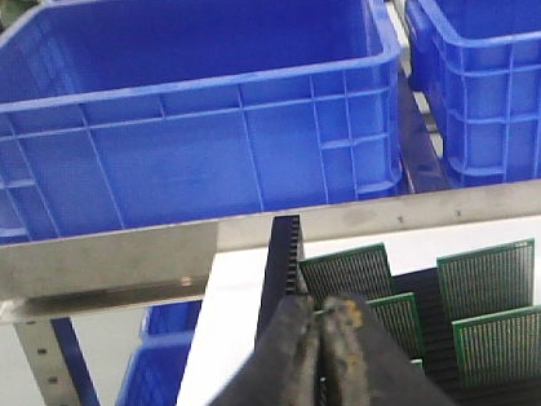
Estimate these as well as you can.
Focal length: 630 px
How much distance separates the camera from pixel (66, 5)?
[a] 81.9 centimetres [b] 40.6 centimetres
a
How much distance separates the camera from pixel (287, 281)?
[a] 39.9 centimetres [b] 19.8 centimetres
a
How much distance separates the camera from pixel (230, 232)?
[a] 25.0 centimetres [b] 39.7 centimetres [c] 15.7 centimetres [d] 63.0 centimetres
d
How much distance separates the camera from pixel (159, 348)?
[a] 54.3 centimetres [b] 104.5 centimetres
b
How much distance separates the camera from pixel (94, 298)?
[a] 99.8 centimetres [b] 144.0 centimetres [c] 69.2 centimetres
c
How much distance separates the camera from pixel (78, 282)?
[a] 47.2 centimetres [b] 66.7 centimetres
b
